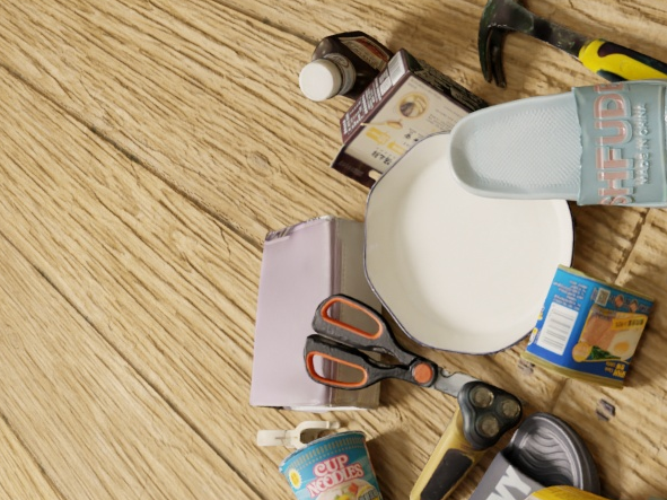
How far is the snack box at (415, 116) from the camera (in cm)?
101.8
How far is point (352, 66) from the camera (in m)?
1.019
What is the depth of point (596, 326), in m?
0.833
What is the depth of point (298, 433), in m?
1.130
